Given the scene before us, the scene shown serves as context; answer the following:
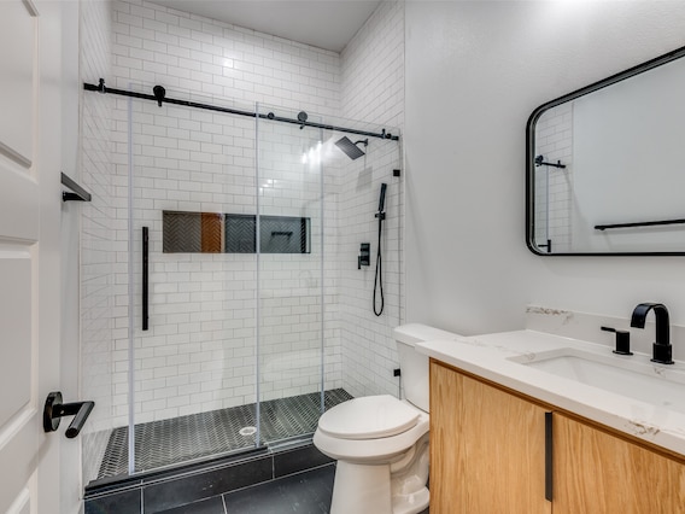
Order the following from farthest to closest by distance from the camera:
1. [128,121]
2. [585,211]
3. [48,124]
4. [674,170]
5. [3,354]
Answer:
[128,121] → [585,211] → [674,170] → [48,124] → [3,354]

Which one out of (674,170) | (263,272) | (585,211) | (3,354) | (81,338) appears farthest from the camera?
(263,272)

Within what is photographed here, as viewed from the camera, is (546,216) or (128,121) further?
(128,121)

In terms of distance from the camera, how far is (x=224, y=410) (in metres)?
2.65

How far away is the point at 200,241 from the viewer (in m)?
2.67

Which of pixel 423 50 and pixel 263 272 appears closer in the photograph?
pixel 423 50

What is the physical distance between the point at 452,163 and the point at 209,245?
181cm

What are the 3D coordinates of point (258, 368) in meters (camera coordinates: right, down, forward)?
(-0.58, 0.77, 2.49)

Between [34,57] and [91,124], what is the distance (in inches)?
52.9

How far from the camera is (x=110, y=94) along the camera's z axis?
2.22 meters

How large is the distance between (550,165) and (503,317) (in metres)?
0.67

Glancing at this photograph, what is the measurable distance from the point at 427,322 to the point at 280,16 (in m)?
2.49

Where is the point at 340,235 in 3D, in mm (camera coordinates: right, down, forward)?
(-12, -163, 2776)

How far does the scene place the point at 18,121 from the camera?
0.61m

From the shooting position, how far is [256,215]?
2.62m

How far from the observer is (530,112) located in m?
1.52

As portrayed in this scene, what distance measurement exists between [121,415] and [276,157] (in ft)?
6.82

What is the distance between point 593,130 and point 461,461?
1.23 metres

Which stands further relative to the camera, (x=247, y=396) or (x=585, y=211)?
(x=247, y=396)

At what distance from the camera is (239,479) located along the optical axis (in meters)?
2.01

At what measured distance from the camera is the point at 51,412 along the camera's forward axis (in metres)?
0.74

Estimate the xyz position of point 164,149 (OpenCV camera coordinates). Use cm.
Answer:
(-124, -76, 254)

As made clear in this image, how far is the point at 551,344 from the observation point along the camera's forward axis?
50.4 inches
